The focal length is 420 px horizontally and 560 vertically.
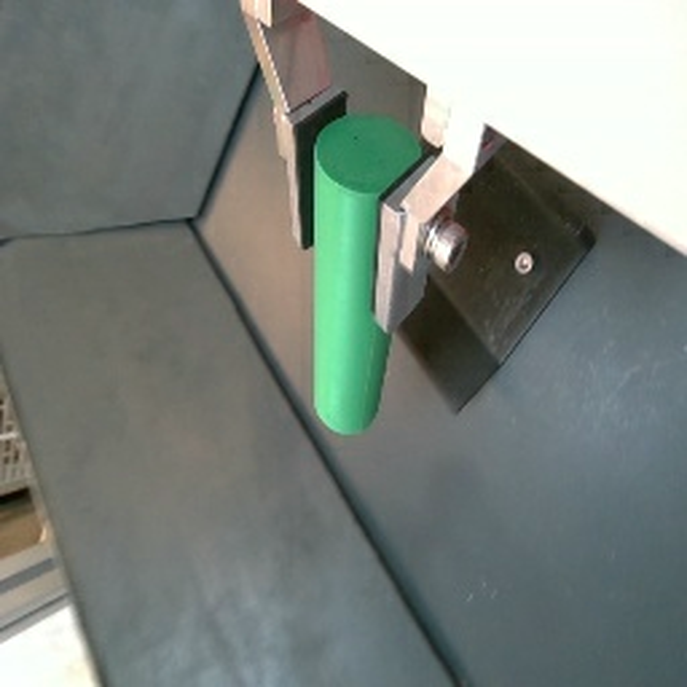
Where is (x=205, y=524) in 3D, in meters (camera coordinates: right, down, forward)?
(-0.106, 0.111, 0.339)

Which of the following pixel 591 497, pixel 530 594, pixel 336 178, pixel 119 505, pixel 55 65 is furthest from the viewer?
pixel 55 65

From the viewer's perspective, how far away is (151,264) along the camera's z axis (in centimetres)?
43.2

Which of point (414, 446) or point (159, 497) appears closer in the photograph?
point (414, 446)

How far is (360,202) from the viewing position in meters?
0.118

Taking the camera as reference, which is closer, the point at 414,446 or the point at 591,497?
the point at 591,497

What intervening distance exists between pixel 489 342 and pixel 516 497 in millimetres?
80

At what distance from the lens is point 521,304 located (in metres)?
0.261

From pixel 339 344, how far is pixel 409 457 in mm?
184

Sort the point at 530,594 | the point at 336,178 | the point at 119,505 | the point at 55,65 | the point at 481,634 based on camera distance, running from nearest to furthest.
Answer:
the point at 336,178 < the point at 530,594 < the point at 481,634 < the point at 119,505 < the point at 55,65

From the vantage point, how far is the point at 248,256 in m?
0.406

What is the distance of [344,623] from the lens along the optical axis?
1.028 feet

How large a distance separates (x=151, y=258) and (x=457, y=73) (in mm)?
421

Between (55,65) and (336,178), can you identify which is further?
(55,65)

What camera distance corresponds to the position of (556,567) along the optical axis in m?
0.265

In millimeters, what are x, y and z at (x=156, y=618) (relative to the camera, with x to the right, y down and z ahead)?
(-136, 158, 317)

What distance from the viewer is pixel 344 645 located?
0.308 m

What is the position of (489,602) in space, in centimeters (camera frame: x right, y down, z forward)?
(10.8, 13.6, 29.0)

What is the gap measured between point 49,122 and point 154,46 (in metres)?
0.124

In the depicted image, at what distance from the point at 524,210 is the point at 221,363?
270mm

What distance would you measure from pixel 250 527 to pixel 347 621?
0.305 feet

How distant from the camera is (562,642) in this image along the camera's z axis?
0.869 feet

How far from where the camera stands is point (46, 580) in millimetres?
367
